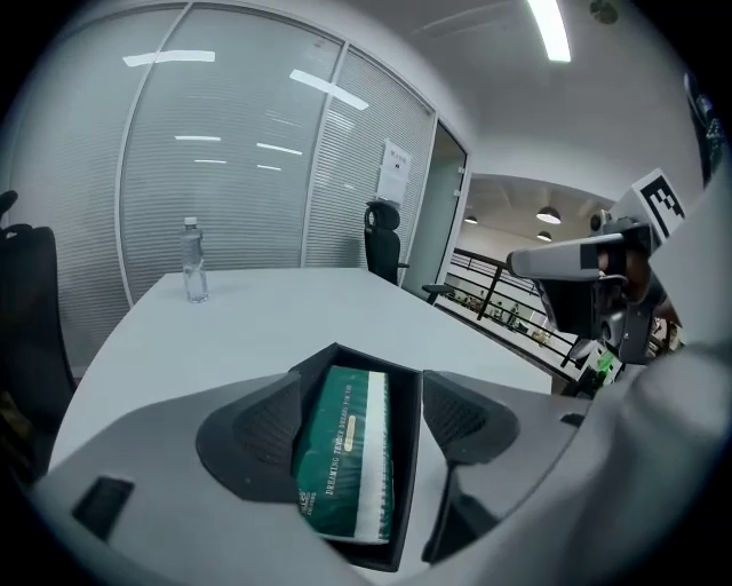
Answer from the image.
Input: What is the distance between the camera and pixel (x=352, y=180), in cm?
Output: 107.8 cm.
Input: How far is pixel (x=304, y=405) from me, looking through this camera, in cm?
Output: 14.2 cm.
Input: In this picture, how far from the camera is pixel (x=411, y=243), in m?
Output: 1.712 m.
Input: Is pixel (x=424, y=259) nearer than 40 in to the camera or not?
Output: No.
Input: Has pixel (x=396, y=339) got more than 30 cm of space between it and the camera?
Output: Yes.
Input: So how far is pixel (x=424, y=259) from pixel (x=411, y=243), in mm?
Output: 871 mm.
